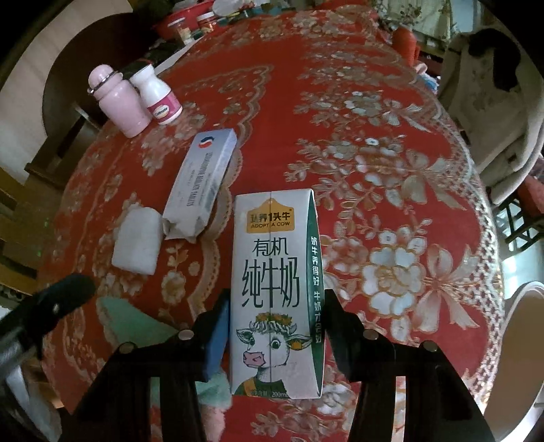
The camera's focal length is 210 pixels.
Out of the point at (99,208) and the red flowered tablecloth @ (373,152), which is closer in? The red flowered tablecloth @ (373,152) is in front.
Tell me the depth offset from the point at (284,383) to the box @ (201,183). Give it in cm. About 9.1 cm further away.
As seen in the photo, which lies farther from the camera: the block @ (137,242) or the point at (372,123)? the point at (372,123)
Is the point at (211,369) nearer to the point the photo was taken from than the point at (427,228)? yes
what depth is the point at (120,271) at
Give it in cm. Roughly 18.3 cm.
